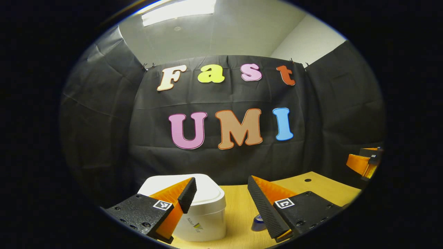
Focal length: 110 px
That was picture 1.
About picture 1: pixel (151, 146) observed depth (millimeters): 741
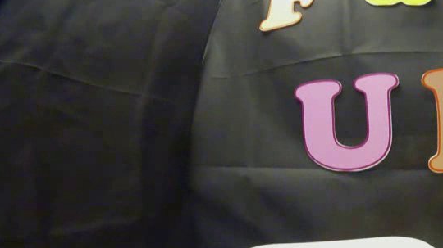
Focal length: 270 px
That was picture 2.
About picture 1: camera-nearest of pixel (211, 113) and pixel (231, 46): pixel (211, 113)
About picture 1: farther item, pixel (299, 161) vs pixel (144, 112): pixel (144, 112)
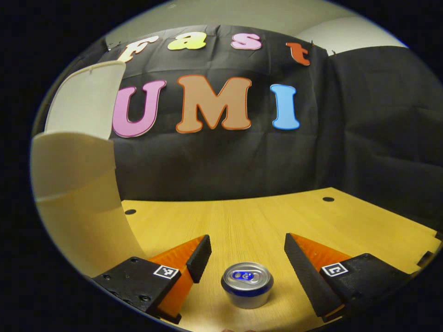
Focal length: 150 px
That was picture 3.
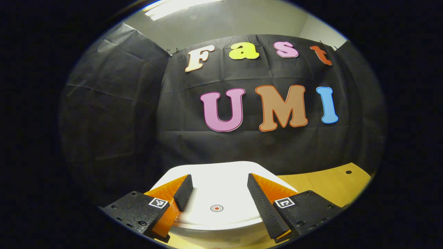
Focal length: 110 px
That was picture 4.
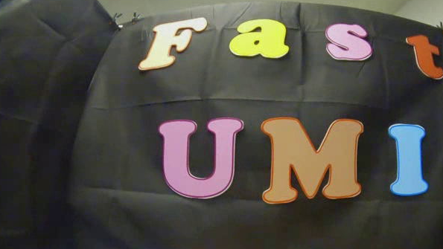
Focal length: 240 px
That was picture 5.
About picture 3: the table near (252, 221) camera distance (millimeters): 436
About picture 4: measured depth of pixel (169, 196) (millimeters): 78
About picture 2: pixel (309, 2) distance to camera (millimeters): 789
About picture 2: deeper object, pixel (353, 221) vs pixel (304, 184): pixel (304, 184)
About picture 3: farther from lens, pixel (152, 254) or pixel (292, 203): pixel (292, 203)
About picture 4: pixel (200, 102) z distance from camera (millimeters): 731
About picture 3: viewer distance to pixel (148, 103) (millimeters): 543
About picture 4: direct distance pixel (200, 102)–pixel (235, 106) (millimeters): 248
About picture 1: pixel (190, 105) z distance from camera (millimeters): 768
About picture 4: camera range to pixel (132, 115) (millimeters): 518
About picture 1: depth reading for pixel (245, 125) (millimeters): 739
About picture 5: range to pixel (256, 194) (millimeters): 691
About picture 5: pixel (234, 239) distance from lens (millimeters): 675
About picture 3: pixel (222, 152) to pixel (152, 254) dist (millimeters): 515
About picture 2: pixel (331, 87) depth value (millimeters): 670
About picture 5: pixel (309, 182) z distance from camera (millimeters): 659
